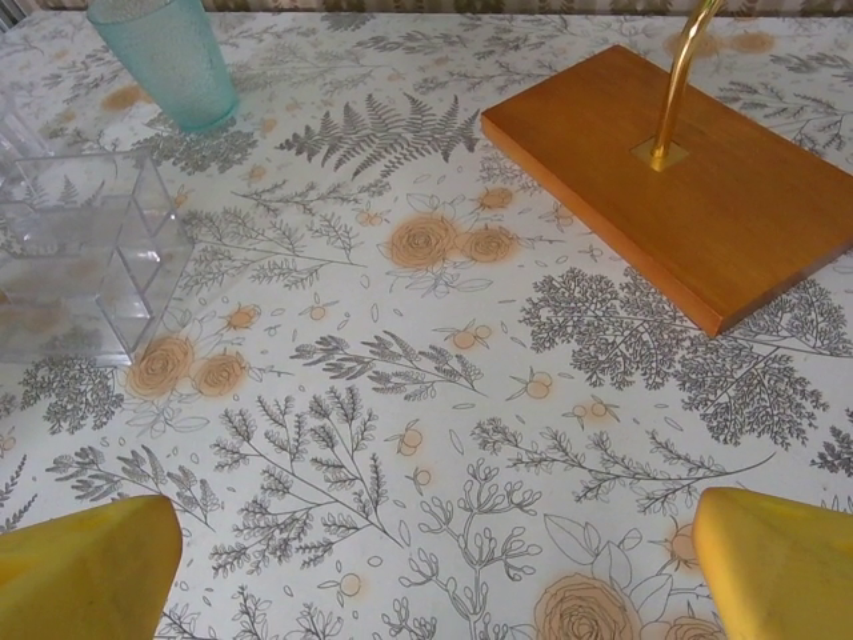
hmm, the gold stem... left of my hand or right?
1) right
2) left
1

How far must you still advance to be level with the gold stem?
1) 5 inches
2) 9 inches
2

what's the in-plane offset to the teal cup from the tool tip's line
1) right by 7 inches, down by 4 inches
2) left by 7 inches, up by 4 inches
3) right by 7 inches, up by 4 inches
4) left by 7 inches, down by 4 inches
2

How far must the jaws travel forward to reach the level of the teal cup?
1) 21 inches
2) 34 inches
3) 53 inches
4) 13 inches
4

